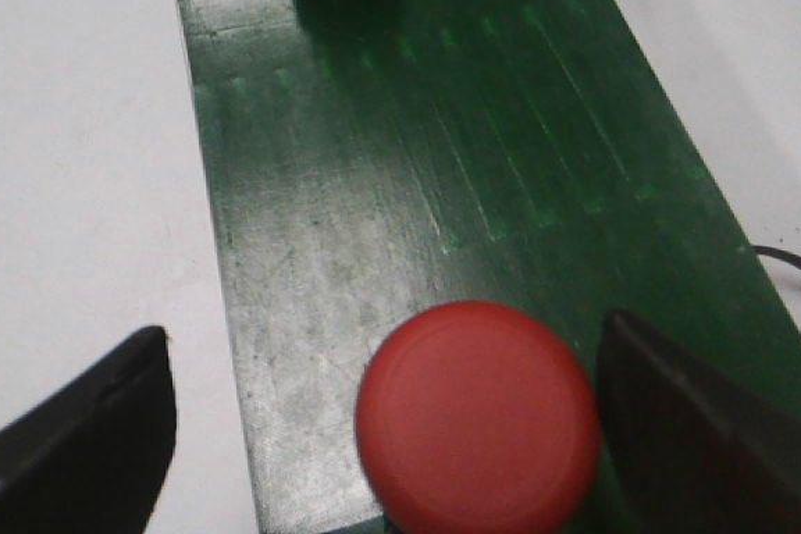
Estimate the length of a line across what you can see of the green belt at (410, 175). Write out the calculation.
Physical size ≈ 14.6 cm
Endpoints: (211, 207), (686, 132)
Size in pixels = √((686 - 211)² + (207 - 132)²) = 481 px
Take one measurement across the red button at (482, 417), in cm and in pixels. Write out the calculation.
Physical size ≈ 3.9 cm
Endpoints: (355, 417), (597, 417)
Size in pixels = 597 - 355 = 242 px
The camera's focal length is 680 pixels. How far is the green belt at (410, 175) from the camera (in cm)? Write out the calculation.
Distance = focal length · physical size / size in pixels = 680 · 14.6 / 481 = 20.6 cm
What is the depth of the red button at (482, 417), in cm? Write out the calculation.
Distance = focal length · physical size / size in pixels = 680 · 3.9 / 242 = 11.0 cm
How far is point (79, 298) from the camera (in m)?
0.273
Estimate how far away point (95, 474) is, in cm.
8.5
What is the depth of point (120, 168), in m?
0.299
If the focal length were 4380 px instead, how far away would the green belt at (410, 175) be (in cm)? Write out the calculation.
Distance = focal length · physical size / size in pixels = 4380 · 14.6 / 481 = 132.9 cm
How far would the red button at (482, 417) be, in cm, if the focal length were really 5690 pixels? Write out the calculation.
Distance = focal length · physical size / size in pixels = 5690 · 3.9 / 242 = 91.7 cm
